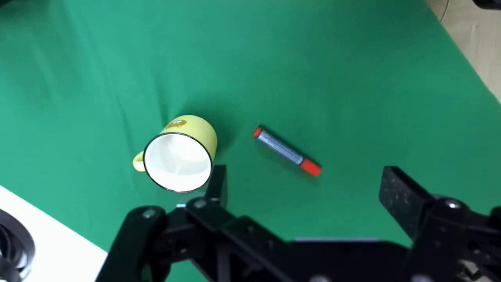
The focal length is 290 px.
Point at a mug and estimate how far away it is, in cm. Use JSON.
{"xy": [201, 131], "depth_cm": 41.2}
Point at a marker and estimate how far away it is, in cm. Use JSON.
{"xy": [279, 147], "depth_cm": 45.2}
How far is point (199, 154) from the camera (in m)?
0.474
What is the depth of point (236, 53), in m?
0.407
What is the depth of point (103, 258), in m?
0.619
